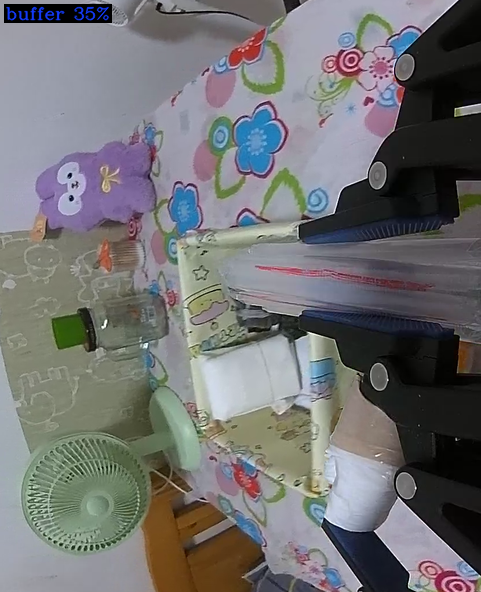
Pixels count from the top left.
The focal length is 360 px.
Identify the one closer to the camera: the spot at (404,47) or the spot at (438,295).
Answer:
spot at (438,295)
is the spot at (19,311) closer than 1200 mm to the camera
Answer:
Yes
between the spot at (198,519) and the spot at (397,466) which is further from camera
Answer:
spot at (198,519)
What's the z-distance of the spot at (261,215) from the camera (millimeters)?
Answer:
361
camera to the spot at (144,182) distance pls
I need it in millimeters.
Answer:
528
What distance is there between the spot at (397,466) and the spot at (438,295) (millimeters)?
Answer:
61
